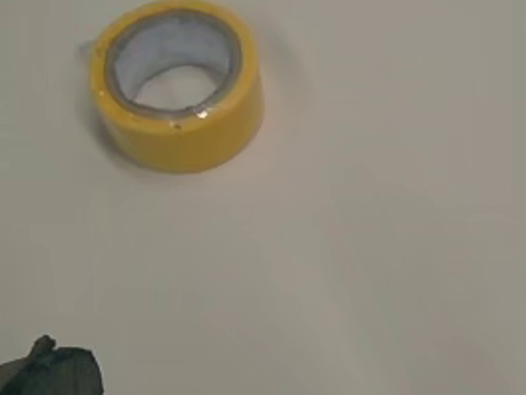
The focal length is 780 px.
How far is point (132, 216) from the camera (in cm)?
19.8
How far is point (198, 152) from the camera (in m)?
0.201
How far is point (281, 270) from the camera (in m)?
0.191
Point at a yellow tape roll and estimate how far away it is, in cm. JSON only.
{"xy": [168, 34], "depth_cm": 21.9}
